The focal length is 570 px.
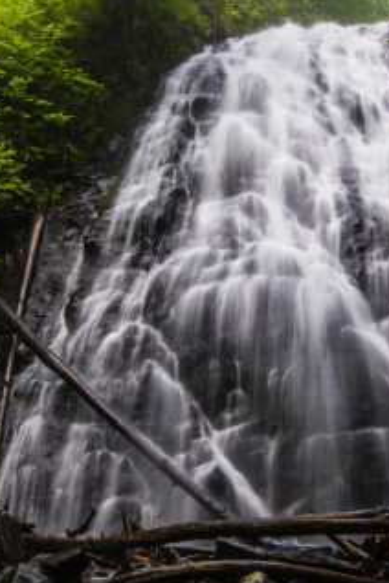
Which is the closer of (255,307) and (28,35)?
(255,307)

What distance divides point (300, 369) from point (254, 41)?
44.1 feet

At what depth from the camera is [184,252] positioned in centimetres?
1148

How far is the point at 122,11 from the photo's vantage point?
16916 mm

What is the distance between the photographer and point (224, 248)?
11.2m

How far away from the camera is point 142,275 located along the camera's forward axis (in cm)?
1130

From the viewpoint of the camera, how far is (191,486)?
23.0 feet

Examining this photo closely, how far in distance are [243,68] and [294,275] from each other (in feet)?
29.8

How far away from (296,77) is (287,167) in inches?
179

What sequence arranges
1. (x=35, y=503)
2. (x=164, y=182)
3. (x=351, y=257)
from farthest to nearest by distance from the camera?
1. (x=164, y=182)
2. (x=351, y=257)
3. (x=35, y=503)

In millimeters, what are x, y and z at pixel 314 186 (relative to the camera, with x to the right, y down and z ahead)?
(2645, -2287, 12471)

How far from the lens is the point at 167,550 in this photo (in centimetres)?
550

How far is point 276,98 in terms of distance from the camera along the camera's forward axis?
51.1ft

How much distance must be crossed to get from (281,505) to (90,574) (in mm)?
2965

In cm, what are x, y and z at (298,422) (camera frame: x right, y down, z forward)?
(156, 197, 834)

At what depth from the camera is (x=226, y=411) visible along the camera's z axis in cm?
878

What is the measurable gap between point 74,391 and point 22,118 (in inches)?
291

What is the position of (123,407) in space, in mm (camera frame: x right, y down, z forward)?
(-1110, 1876, 9199)

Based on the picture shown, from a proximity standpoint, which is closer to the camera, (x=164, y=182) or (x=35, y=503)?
(x=35, y=503)

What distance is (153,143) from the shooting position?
1462 cm

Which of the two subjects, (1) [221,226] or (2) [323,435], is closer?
(2) [323,435]

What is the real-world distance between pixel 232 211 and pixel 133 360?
163 inches

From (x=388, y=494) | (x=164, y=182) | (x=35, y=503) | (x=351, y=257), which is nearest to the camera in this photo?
(x=388, y=494)
